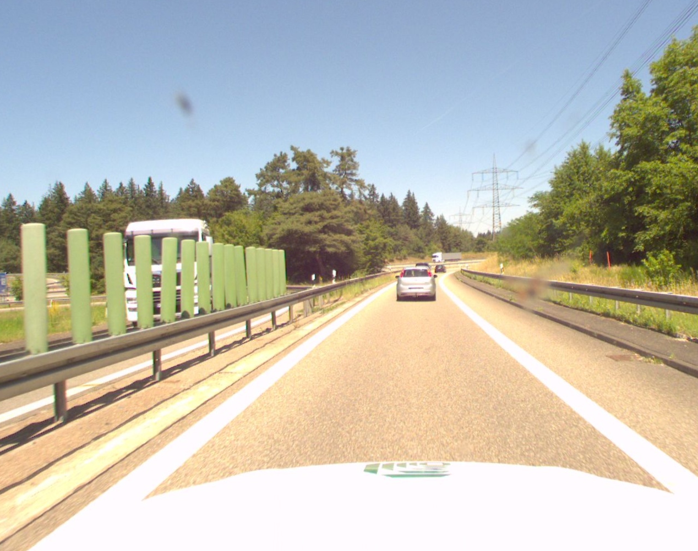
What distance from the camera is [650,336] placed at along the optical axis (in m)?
9.12

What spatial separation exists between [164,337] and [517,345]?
593 centimetres

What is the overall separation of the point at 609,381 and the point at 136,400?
18.6 feet

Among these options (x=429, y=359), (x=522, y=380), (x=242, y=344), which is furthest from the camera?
(x=242, y=344)

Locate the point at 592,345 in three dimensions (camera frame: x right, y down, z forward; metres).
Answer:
(4.48, 1.26, 9.42)

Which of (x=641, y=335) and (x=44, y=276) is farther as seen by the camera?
(x=641, y=335)

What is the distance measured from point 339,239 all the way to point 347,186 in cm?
1661

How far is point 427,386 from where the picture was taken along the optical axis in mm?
6627

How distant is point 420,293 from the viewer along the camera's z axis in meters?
21.0

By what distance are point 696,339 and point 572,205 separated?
108ft

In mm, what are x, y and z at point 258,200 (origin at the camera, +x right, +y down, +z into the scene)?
(-9381, -7990, 58291)

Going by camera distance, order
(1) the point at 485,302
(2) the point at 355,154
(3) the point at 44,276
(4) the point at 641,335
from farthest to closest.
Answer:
(2) the point at 355,154 → (1) the point at 485,302 → (4) the point at 641,335 → (3) the point at 44,276

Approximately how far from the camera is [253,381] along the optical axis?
7162 millimetres

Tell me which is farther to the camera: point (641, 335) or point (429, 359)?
point (641, 335)

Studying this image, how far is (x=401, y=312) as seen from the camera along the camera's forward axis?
1699 centimetres

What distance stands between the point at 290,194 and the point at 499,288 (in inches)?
1315

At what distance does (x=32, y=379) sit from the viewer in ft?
16.6

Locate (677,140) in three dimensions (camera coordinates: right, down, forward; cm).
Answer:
(1710, -694, 2602)

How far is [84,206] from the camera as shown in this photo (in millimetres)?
78422

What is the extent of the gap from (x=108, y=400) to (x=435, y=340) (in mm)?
6058

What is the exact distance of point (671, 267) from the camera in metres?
19.6

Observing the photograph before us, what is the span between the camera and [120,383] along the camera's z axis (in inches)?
294

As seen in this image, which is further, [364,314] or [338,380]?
[364,314]
